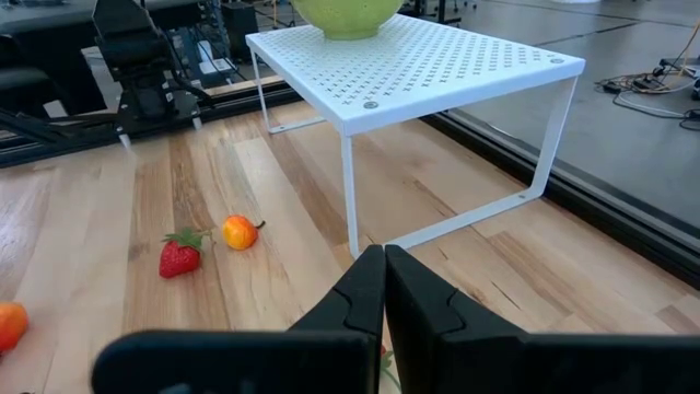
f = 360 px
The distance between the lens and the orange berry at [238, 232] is 33 centimeters.
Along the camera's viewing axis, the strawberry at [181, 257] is 30 centimeters out.
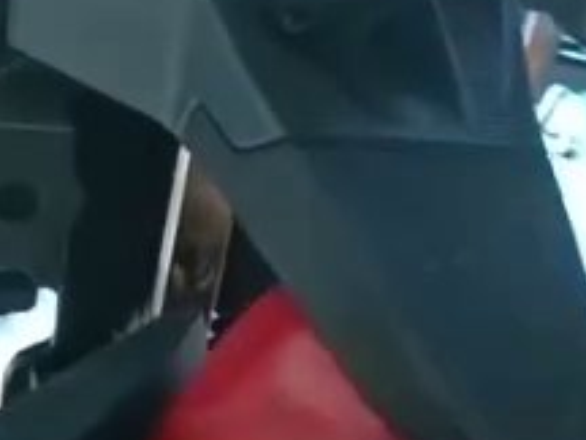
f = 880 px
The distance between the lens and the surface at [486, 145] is 8 centimeters.
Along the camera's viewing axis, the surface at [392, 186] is 7 centimeters out.
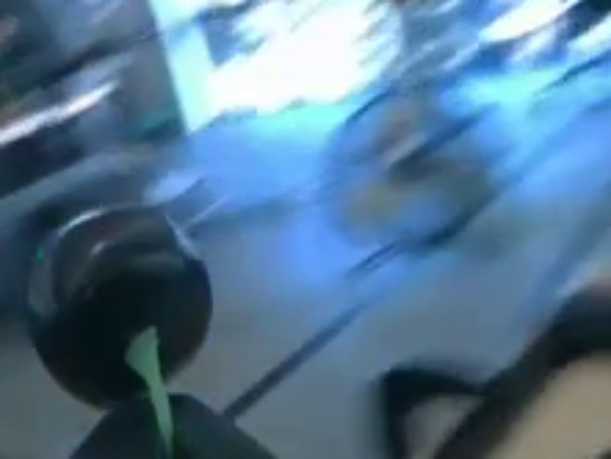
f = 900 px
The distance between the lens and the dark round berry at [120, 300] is 10 centimeters.
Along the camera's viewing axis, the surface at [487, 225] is 374 centimeters out.
